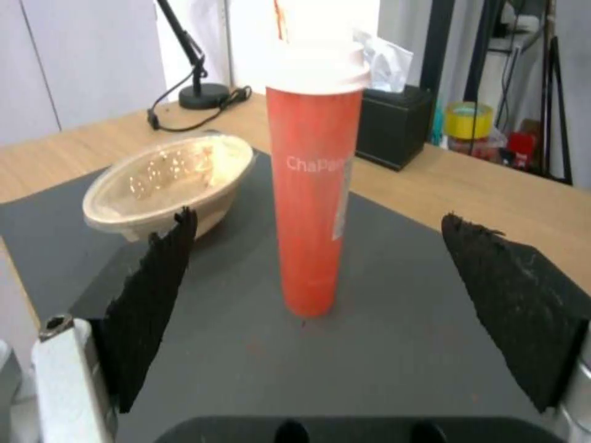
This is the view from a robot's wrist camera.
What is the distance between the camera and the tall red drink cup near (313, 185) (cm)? That's 23.7 cm.
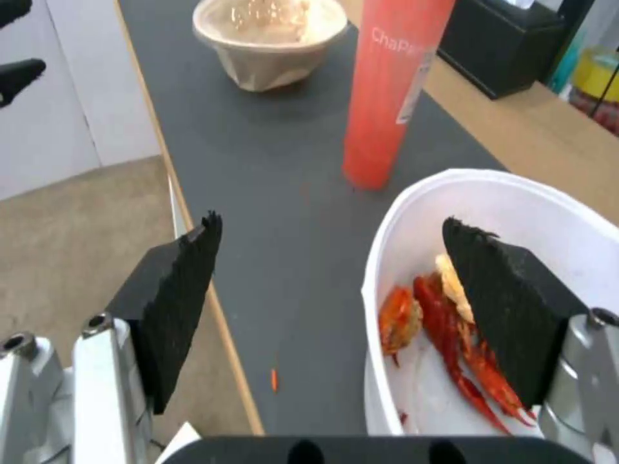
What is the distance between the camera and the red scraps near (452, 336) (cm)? That's 24.9 cm.
